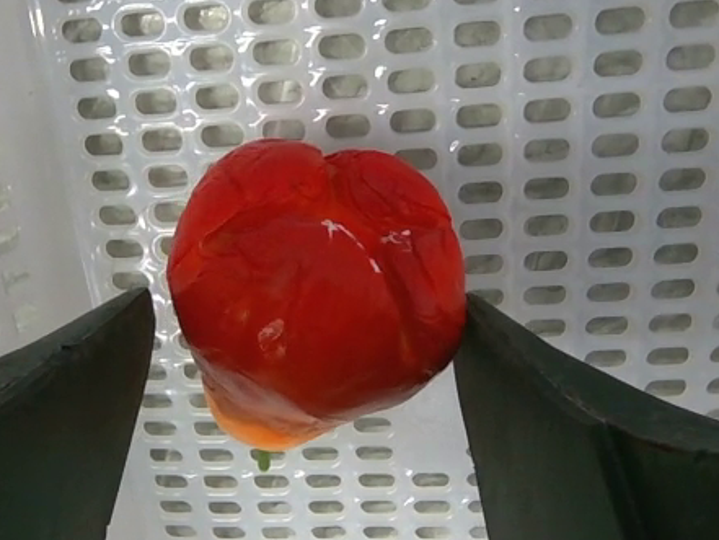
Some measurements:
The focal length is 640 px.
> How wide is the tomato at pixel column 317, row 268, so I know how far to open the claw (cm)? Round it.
roughly 6 cm
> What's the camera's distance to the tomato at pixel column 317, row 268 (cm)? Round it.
roughly 12 cm
